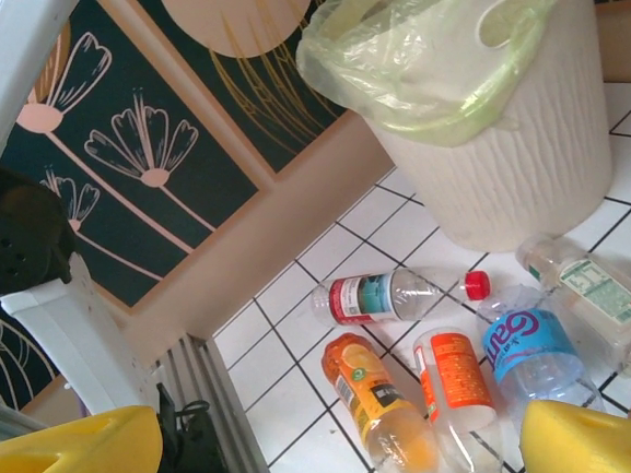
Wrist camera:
Would at least one of these be false in the camera view: 'the red-labelled bottle at (387,295) is left of the gripper', 'the gripper is right of the red-labelled bottle at (387,295)'?
yes
Using only one horizontal arrow key, which one, right or left, walks a crosshair from the red-labelled bottle at (387,295) onto the blue-labelled bottle at (533,347)?
right
If a horizontal line swept up the image from its bottom edge, which would it touch first, the red-labelled bottle at (387,295) or the orange-labelled bottle at (453,377)?
the orange-labelled bottle
In normalised coordinates running from -1 at the left edge to +1 at the right edge, is the orange-labelled bottle at (453,377)'s horizontal coordinate negative or positive?
positive
